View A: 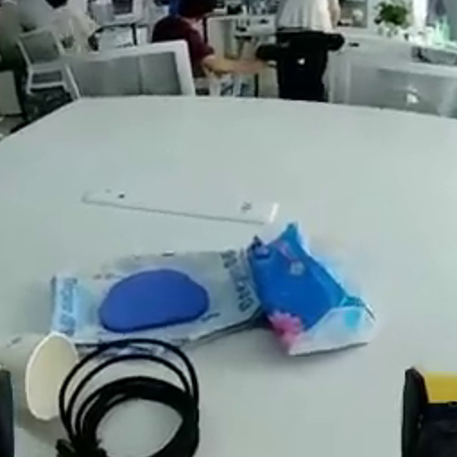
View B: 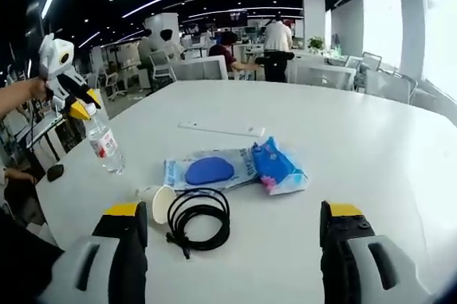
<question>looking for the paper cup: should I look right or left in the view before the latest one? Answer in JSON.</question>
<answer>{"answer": "left"}</answer>
